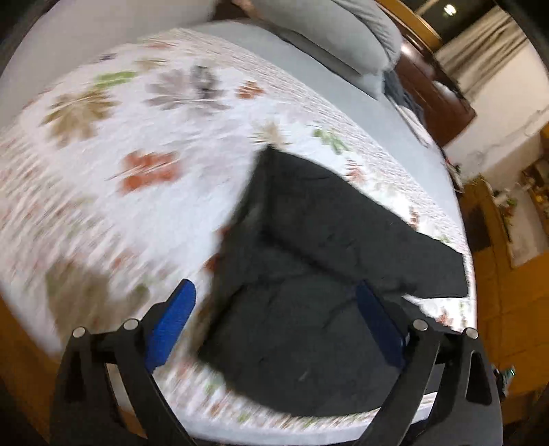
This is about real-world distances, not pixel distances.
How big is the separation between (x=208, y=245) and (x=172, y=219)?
5.1 centimetres

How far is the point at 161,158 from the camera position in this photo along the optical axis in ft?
0.759

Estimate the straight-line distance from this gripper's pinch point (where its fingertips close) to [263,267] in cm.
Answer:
12.0

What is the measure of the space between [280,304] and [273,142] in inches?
10.82

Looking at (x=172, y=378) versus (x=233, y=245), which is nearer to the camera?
(x=172, y=378)

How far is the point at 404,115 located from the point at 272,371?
1426 millimetres

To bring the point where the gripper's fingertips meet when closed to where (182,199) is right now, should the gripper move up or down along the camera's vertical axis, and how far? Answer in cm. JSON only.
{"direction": "up", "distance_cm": 6.6}

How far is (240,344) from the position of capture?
19.3 cm

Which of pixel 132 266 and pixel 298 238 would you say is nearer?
pixel 132 266

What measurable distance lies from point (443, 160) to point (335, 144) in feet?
5.278

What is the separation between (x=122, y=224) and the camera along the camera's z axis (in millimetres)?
179

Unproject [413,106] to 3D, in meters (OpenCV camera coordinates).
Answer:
(0.929, -0.802, 1.025)

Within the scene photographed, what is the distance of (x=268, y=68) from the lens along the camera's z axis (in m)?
0.495

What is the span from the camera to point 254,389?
0.179 metres

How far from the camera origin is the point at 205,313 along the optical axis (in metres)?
0.194

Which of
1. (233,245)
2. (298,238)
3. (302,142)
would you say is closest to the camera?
(233,245)

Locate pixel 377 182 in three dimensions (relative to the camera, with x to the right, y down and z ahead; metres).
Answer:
(0.282, -0.123, 0.532)

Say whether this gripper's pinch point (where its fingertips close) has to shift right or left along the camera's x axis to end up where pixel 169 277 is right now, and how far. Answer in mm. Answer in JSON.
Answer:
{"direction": "left", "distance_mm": 106}

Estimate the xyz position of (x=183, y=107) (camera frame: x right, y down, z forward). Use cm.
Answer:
(-15.1, -19.4, 28.4)

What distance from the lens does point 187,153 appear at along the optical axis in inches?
10.12

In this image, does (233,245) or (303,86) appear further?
(303,86)

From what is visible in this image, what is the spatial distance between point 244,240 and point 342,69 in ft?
3.175

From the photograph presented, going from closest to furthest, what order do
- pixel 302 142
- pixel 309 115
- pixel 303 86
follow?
pixel 302 142
pixel 309 115
pixel 303 86

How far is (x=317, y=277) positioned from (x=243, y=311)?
0.369 feet

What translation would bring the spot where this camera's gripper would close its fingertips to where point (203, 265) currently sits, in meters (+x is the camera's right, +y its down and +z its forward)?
(-0.076, 0.007, 0.083)

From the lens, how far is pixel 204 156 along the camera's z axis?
0.270m

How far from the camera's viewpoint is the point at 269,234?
0.271 metres
